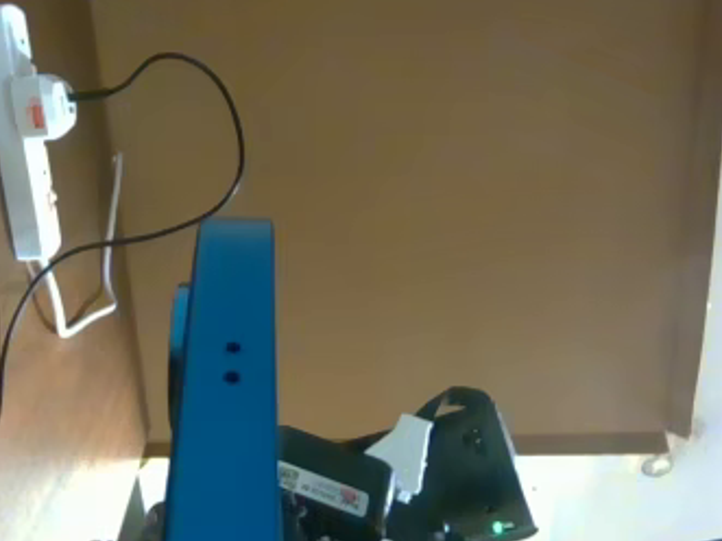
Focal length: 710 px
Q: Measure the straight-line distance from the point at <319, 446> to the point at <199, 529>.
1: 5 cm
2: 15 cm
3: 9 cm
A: 2
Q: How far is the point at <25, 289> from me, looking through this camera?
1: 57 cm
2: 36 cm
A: 1
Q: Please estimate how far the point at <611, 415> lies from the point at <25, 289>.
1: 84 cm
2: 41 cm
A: 1
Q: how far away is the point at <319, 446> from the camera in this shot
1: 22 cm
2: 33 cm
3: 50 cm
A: 1
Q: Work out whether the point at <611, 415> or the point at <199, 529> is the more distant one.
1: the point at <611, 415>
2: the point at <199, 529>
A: 1
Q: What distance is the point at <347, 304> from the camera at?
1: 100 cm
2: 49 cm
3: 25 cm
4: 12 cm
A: 1
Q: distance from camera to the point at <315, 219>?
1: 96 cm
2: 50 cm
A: 1
